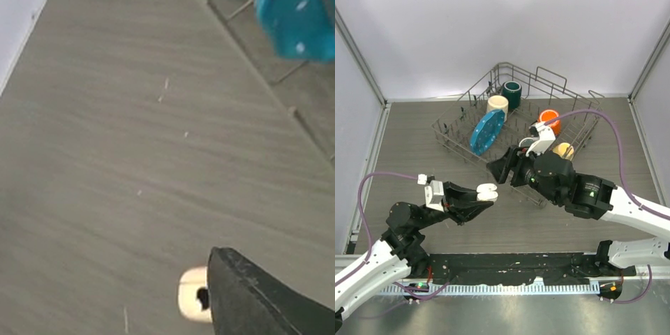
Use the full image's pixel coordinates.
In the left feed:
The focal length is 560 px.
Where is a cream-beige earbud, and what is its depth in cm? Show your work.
Location: (193, 295)
Edges: (191, 267), (195, 322)
Size in the image = sqrt((195 - 191)^2 + (322 - 267)^2) = 55 px
True size: about 4.4 cm
Distance = focal length * true size / size in the image = 560 * 4.4 / 55 = 44.8 cm
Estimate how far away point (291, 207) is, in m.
0.46
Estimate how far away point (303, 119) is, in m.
0.47
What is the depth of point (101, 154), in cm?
59.4
